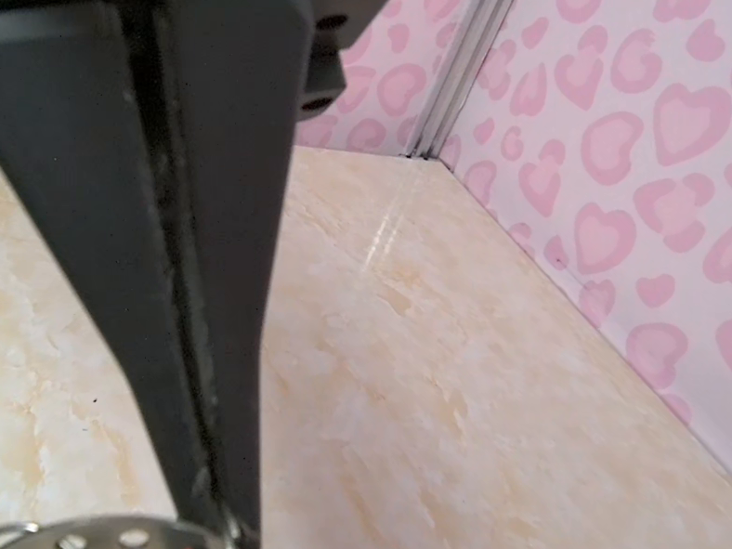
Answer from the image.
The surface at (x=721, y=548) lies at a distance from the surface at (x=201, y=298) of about 53 centimetres.
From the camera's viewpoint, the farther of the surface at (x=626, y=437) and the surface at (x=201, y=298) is the surface at (x=626, y=437).
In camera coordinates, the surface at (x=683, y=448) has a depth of 59 centimetres.
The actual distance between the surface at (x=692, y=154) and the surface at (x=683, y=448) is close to 25 centimetres.
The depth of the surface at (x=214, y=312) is 9 centimetres.
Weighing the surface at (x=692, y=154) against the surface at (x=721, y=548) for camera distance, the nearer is the surface at (x=721, y=548).
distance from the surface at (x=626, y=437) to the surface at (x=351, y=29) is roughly 52 centimetres
